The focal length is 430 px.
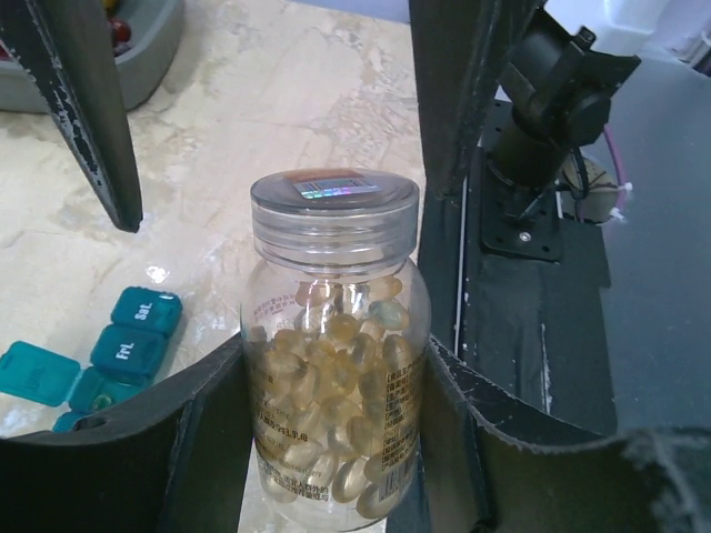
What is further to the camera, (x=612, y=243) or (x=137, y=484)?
(x=612, y=243)

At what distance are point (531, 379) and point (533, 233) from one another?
13.0cm

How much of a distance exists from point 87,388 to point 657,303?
42.5 centimetres

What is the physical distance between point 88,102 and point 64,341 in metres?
0.27

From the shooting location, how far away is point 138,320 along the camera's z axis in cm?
28.4

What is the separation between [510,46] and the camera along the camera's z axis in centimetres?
10.3

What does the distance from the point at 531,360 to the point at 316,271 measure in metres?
0.27

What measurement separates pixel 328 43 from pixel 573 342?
1.377 feet

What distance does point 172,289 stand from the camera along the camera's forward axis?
1.063 feet

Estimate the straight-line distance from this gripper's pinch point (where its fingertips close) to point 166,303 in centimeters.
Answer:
19.1

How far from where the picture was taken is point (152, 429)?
0.228 feet

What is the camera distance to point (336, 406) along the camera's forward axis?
0.10m

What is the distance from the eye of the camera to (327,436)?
4.18 inches

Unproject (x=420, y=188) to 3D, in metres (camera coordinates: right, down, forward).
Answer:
(0.054, -0.076, 0.404)

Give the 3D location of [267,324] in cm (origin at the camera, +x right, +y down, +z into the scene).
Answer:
(-2.3, 1.3, 10.2)

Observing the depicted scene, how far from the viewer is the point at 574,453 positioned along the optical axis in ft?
0.14

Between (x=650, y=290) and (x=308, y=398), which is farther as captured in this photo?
(x=650, y=290)

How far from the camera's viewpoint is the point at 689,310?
0.35 meters

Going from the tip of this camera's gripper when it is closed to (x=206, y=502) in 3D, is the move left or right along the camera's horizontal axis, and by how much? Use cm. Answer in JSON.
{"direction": "left", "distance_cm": 2.5}

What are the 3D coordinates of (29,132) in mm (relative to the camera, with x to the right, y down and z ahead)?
(-302, -124, 388)

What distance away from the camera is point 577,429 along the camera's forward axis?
0.07 m

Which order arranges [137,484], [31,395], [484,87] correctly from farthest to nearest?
1. [31,395]
2. [484,87]
3. [137,484]

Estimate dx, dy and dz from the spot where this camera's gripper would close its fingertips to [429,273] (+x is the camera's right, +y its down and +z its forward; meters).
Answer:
(0.063, -0.021, 0.209)

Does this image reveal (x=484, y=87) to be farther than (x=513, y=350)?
No

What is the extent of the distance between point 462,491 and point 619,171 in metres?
0.44

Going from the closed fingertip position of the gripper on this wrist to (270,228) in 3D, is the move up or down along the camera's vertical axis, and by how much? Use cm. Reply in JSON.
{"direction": "up", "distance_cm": 3.3}

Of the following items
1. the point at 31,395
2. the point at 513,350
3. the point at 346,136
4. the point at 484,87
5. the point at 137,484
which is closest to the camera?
the point at 137,484
